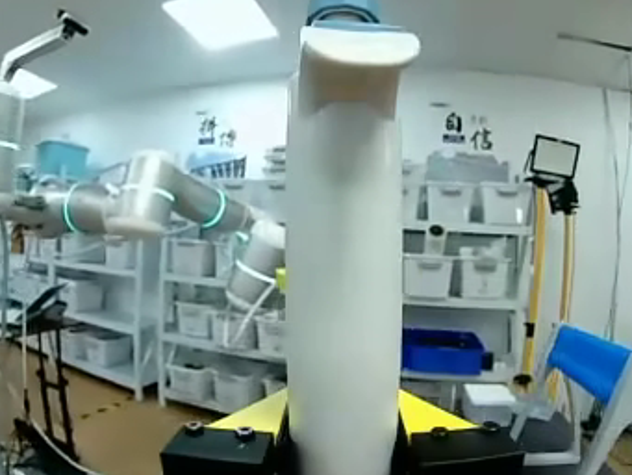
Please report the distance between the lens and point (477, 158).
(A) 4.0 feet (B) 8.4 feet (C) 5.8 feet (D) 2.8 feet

(B)

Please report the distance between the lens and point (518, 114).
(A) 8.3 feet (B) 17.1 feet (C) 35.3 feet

(A)

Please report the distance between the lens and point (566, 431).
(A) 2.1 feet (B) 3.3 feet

(A)

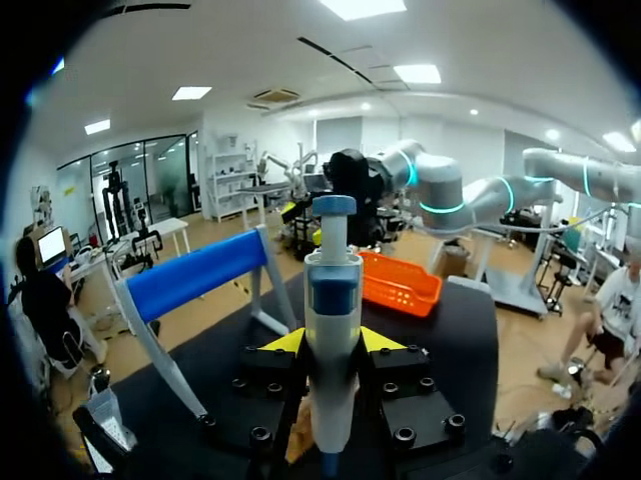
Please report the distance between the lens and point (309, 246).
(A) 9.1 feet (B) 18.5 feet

(A)

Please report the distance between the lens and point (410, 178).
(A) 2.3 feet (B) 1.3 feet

(B)

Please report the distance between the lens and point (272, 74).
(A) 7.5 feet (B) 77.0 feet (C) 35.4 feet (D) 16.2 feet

(A)

